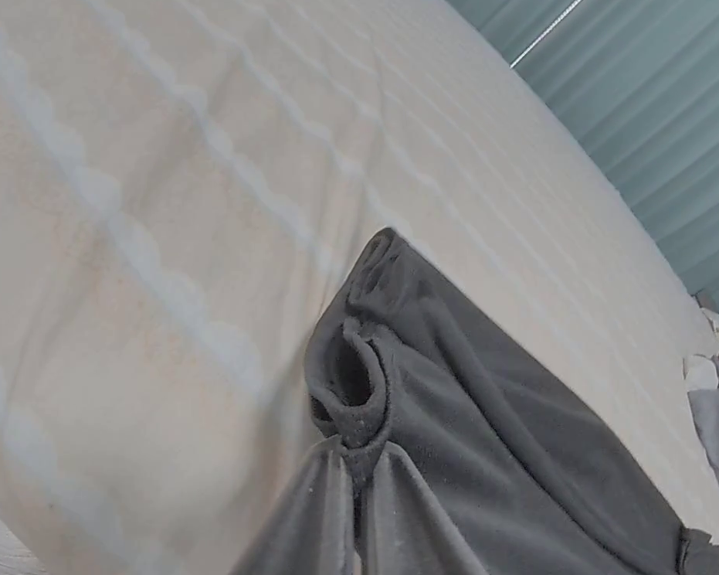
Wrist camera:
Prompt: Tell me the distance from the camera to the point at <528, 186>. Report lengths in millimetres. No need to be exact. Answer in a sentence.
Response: The estimated depth of the point at <528, 186> from the camera is 499 millimeters.

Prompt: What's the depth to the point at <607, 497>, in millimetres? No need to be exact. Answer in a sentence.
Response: Relative to the camera, the point at <607, 497> sits at a depth of 232 millimeters.

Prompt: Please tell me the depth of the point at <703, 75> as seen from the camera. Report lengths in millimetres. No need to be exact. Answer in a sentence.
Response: By my estimate, the point at <703, 75> is 1109 millimeters from the camera.

